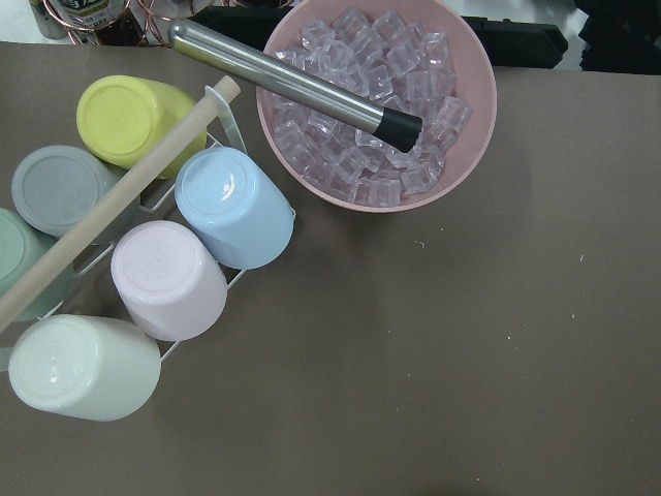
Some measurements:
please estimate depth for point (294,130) approximately 16.0 in
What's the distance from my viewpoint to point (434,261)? approximately 18.8 in
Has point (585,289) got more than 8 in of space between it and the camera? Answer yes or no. yes
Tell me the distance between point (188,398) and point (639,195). approximately 19.6 in
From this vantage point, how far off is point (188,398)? approximately 17.4 in
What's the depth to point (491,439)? approximately 18.1 in
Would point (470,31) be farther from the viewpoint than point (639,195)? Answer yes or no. no
